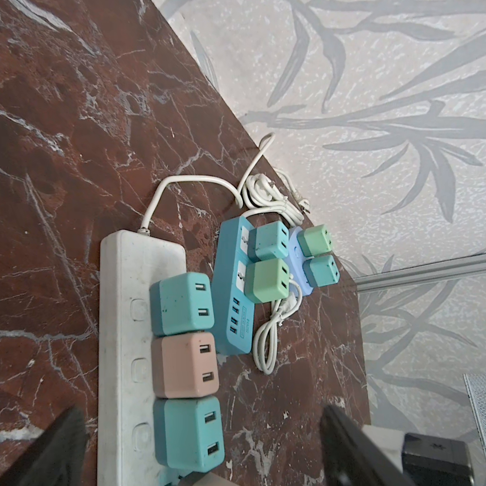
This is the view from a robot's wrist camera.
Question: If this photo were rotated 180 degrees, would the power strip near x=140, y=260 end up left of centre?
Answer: no

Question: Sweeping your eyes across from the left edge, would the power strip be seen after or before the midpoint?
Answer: before

